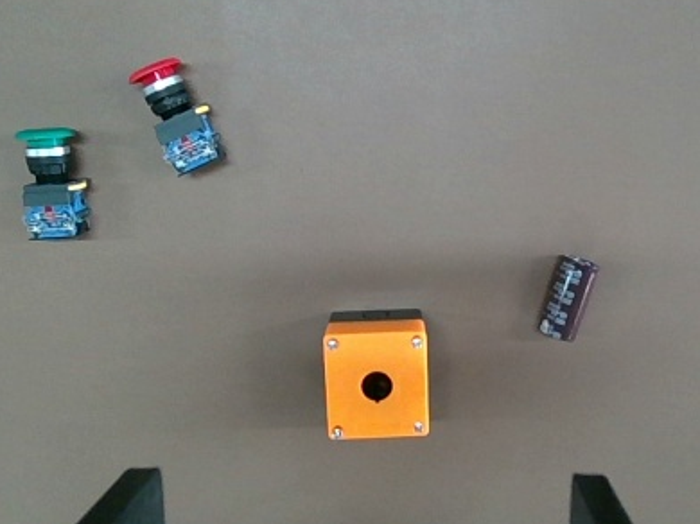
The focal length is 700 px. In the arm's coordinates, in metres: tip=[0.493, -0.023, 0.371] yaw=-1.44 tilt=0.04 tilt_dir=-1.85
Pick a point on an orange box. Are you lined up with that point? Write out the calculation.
Orange box: at (376, 374)
Going straight down, the gripper lands at: (382, 251)
Offset right in the image ≈ -0.006 m
Offset up in the image ≈ -0.082 m
Image right, in the arm's axes = (cos(yaw), sin(yaw)) = (cos(-1.44), sin(-1.44)) = (0.130, -0.991)
Image up, in the arm's axes = (-sin(yaw), cos(yaw)) = (0.991, 0.130)
Move = offset right * image right + offset up * image up = -0.006 * (0.130, -0.991) + (-0.082) * (0.991, 0.130) = (-0.082, -0.005) m
Target = tip + move = (0.493, -0.023) + (-0.082, -0.005) = (0.411, -0.028) m
Length of the move = sqrt((-0.082)^2 + (-0.005)^2) = 0.082 m
Lined up (within 0.02 m)? 0.082 >= 0.02, so no
